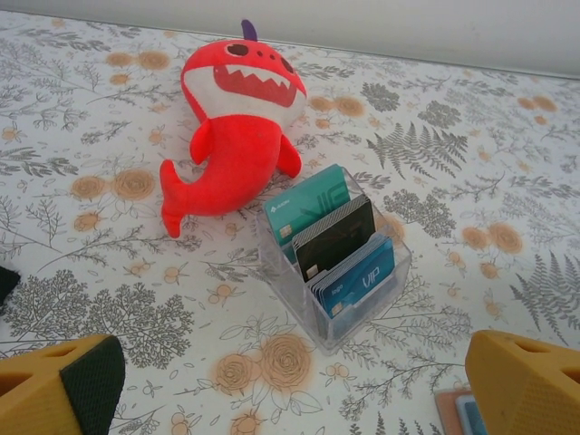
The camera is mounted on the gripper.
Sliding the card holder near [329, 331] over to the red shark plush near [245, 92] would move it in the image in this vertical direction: up.
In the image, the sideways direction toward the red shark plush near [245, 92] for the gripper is left.
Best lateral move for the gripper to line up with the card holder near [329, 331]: right.
